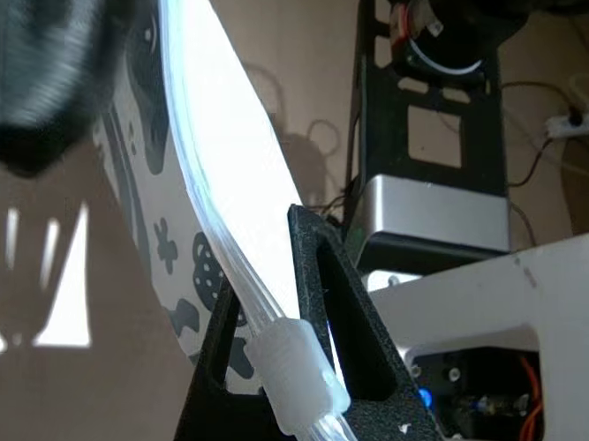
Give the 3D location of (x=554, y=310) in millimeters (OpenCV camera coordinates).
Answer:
(125, 45, 294)

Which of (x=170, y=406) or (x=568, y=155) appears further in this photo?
(x=568, y=155)

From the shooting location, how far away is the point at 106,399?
23.5cm

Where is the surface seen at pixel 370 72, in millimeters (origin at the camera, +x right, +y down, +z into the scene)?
(66, -135, 539)

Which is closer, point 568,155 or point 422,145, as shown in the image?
point 422,145

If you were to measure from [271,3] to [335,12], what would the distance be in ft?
0.53

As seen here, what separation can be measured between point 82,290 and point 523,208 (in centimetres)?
130.6

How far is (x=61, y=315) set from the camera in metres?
0.24

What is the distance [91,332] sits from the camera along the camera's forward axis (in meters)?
0.24

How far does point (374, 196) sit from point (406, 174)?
0.04m

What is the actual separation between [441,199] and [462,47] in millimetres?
134

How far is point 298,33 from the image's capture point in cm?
135.4

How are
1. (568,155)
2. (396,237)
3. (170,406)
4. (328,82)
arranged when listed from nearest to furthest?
(170,406) < (396,237) < (328,82) < (568,155)

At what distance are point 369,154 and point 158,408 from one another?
0.33 m

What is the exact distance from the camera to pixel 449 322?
0.37m

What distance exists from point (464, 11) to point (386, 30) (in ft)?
0.28

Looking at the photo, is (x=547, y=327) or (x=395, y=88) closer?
(x=547, y=327)

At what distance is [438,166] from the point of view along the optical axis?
0.53 meters

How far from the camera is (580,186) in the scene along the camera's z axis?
149.0cm

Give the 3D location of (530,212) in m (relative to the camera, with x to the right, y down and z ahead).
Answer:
(0.541, -0.018, 1.401)

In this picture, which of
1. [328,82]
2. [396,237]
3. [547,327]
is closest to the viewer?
[547,327]

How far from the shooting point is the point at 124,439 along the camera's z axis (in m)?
0.23

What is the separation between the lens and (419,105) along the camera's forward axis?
0.55m
